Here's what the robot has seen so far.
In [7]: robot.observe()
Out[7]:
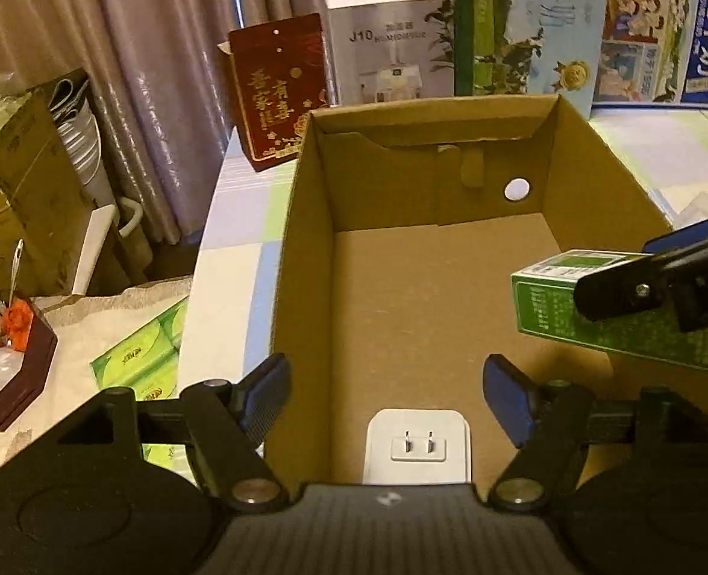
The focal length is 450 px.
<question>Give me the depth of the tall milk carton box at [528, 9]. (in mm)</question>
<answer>About 403 mm</answer>
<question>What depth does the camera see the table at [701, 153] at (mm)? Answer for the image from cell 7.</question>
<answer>About 455 mm</answer>
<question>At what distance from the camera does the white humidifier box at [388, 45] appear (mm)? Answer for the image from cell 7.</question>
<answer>About 428 mm</answer>
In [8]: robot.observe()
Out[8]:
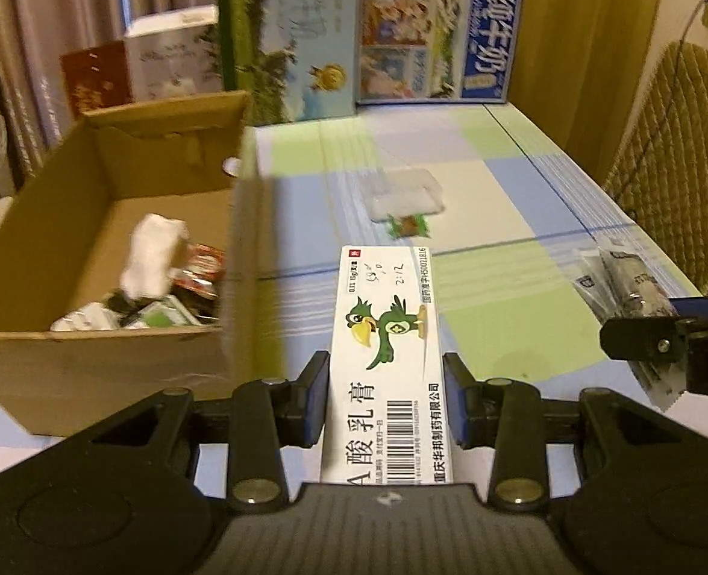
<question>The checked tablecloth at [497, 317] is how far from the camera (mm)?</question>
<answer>About 406 mm</answer>
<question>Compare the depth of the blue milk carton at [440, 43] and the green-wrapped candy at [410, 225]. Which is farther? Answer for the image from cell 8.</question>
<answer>The blue milk carton</answer>
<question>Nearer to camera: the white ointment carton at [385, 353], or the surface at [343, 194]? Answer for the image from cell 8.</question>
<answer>The white ointment carton at [385, 353]</answer>
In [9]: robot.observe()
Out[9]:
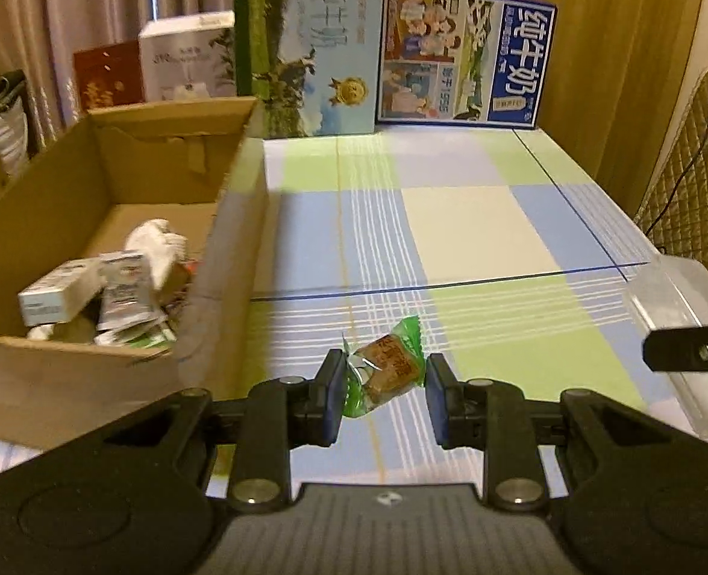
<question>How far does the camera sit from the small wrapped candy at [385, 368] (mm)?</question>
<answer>About 146 mm</answer>
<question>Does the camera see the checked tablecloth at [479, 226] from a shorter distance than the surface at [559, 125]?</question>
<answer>Yep</answer>
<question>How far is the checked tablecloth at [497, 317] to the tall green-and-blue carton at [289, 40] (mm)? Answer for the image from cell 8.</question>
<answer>About 476 mm</answer>
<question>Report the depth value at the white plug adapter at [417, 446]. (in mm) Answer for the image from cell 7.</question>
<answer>About 247 mm</answer>
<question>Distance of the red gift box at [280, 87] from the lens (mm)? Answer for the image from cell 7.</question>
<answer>About 455 mm</answer>
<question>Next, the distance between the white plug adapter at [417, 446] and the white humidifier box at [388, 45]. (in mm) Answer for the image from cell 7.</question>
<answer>About 395 mm</answer>
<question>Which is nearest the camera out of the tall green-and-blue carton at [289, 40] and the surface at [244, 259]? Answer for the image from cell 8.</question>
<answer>The surface at [244, 259]</answer>
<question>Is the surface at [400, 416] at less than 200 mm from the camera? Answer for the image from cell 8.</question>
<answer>Yep</answer>
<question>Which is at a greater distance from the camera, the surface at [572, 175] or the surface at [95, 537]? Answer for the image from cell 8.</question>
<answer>The surface at [572, 175]</answer>
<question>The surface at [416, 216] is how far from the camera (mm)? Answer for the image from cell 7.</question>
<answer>About 410 mm</answer>
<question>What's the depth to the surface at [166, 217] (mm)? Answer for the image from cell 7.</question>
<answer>About 1578 mm</answer>
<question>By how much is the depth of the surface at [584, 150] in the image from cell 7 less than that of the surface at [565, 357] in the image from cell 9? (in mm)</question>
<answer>62 mm</answer>
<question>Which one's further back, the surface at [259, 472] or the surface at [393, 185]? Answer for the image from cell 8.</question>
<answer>The surface at [393, 185]</answer>
